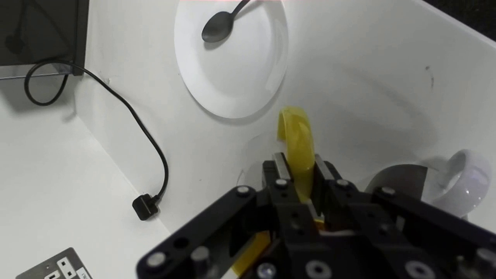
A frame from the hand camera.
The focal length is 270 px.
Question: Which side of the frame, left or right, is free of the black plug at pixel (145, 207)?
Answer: Right

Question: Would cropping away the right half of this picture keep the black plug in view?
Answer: Yes

